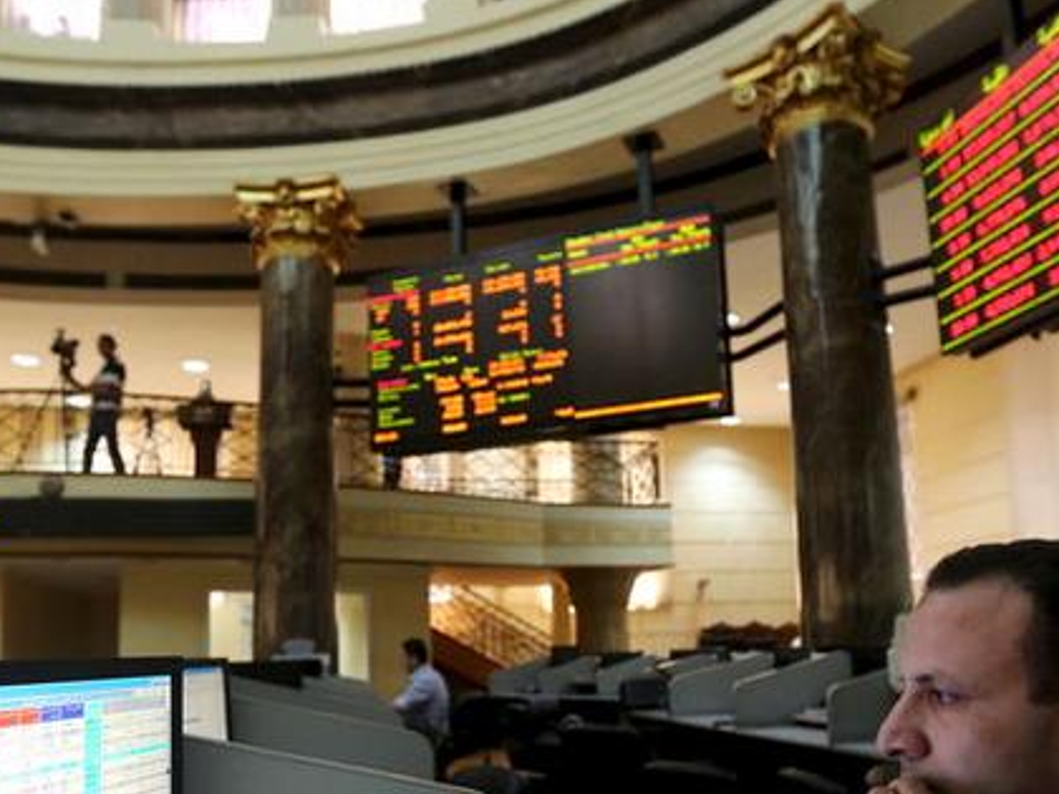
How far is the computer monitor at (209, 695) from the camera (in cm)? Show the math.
Edges: (205, 659), (207, 739)
Physical size ≈ 18.1 cm
Apparent size = √((207 - 205)² + (739 - 659)²) = 80 px
Focal length ≈ 1030 px
Distance from the camera = focal length · physical size / apparent size = 1030 · 18.1 / 80 = 233.0 cm
